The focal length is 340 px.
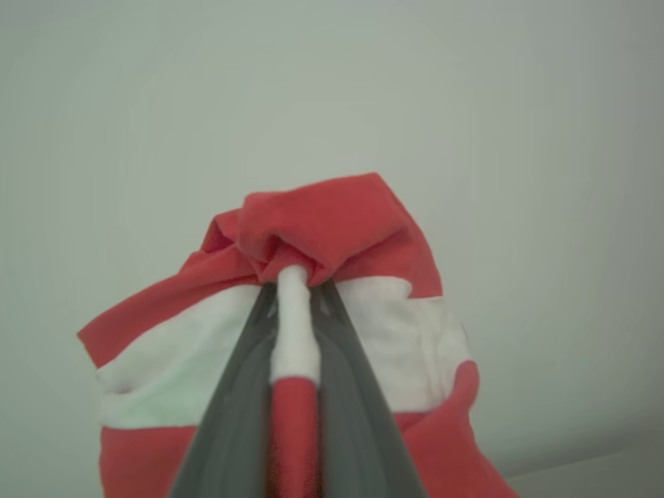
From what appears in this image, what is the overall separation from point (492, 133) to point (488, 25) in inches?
4.89

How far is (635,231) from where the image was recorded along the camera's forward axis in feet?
1.721

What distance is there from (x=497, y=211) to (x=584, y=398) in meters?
0.360

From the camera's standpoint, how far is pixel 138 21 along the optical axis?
0.347 m

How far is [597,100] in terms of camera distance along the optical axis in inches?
18.46

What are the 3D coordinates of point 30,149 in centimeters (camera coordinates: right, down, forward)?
(-32.1, -10.9, 31.8)

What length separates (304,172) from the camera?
1.287ft

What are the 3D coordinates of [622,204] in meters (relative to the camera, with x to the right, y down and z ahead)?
(0.414, -0.063, 0.510)

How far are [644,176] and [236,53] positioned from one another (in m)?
0.580

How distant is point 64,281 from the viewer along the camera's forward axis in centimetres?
34.3

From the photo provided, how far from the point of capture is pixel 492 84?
1.412 feet

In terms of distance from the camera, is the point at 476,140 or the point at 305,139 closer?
the point at 305,139

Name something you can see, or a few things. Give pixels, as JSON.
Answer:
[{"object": "red-and-white garment", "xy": [332, 220]}]

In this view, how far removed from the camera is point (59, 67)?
31.4 cm

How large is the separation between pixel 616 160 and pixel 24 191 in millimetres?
748

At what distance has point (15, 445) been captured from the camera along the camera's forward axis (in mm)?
352

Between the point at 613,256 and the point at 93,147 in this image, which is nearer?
the point at 93,147
